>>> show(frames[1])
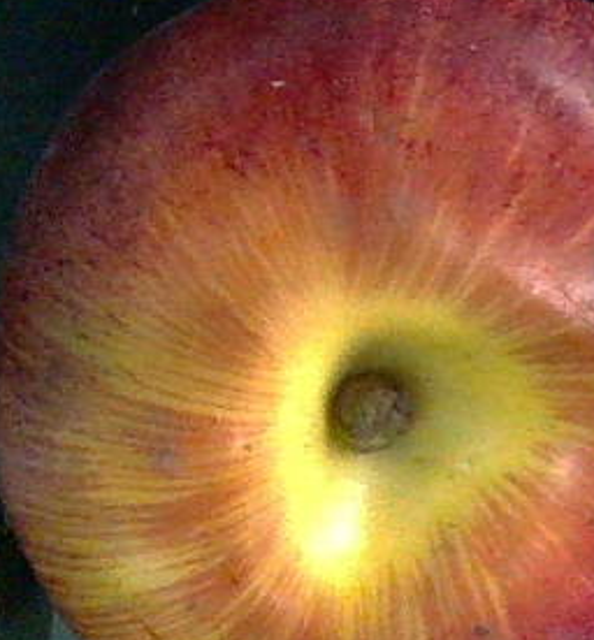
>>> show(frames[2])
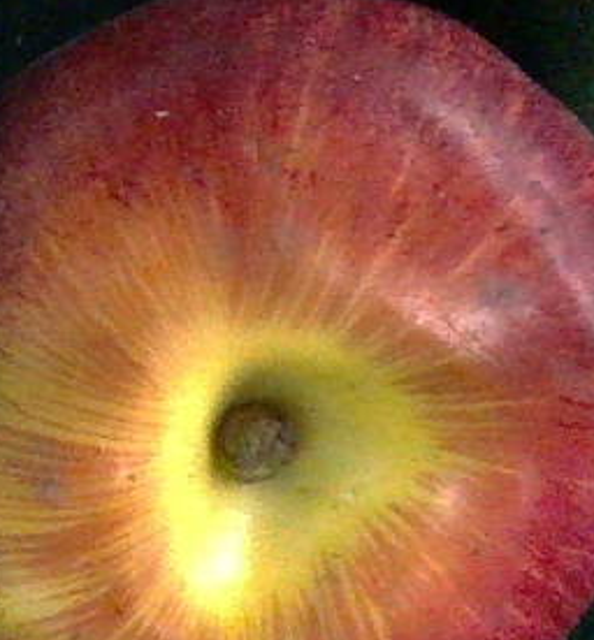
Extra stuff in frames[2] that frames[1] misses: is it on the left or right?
right
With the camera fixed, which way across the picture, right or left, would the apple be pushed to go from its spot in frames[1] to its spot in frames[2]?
left
